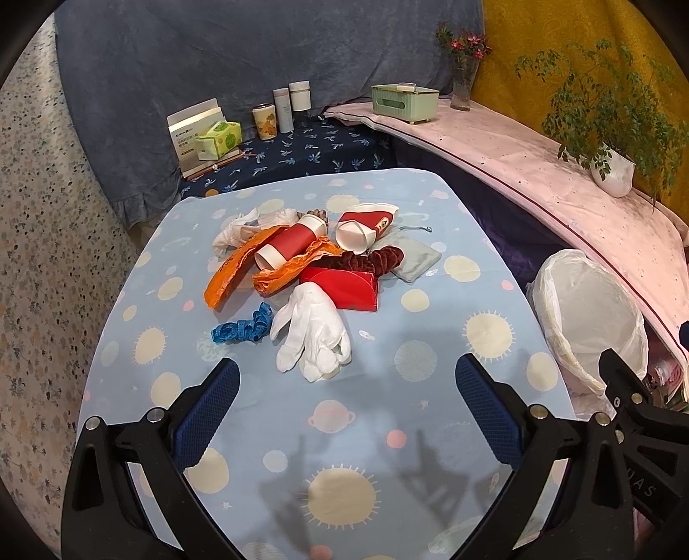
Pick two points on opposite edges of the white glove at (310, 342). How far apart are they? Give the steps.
Actual size: about 10.5 cm
Opposite edges: (295, 286), (320, 378)
Size in pixels = sqrt((320 - 295)^2 + (378 - 286)^2) = 95 px
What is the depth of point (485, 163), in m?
0.496
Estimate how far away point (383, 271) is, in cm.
30.6
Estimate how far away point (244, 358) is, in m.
0.280
